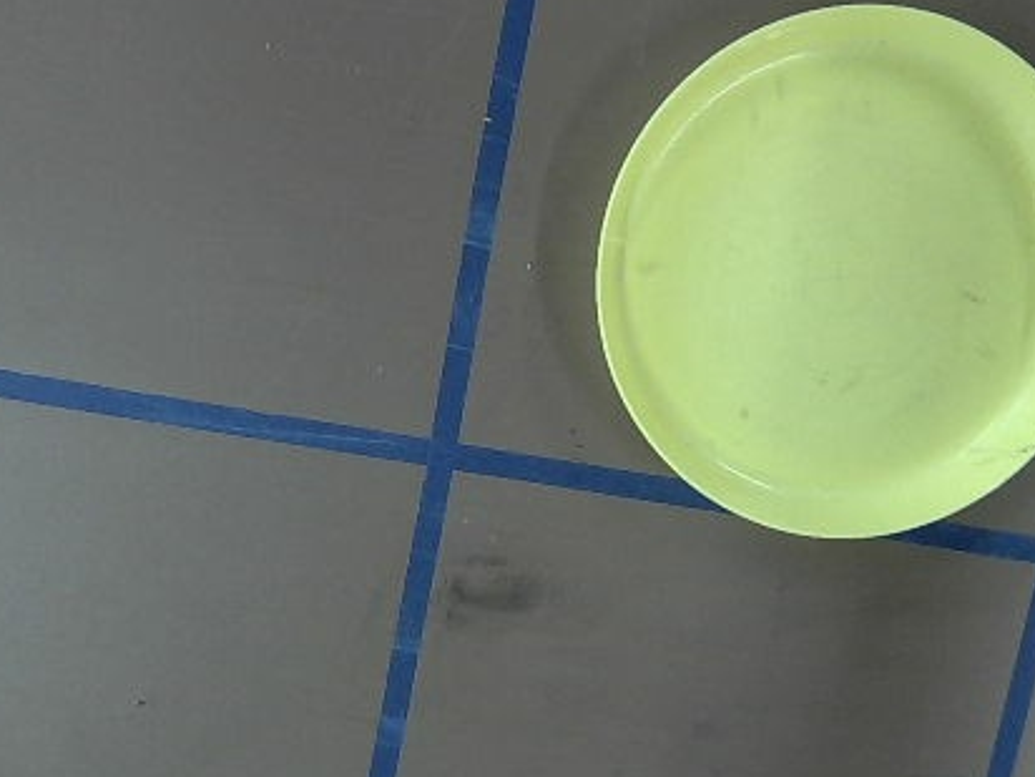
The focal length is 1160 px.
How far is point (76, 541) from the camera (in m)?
0.417
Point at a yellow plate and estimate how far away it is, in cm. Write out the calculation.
Position in the image: (857, 245)
Opposite edges: (855, 6), (855, 534)
Span in pixels = 534 - 6 = 528 px
Physical span ≈ 18.5 cm
Depth = focal length * physical span / span in pixels = 1160 * 18.5 / 528 = 40.6 cm
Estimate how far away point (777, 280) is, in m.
0.418
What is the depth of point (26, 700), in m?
0.424
